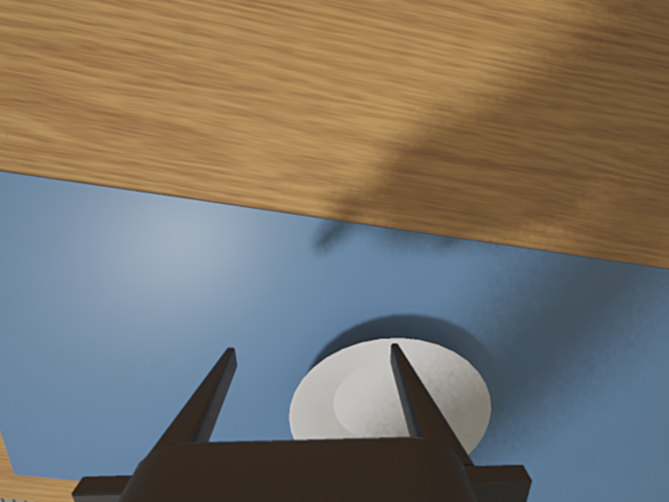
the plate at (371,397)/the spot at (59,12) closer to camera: the spot at (59,12)
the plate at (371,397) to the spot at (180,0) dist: 286 mm
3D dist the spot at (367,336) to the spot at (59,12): 263 mm
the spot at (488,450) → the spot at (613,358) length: 128 mm
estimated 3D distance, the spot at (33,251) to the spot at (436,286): 274 mm
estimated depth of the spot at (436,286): 239 mm
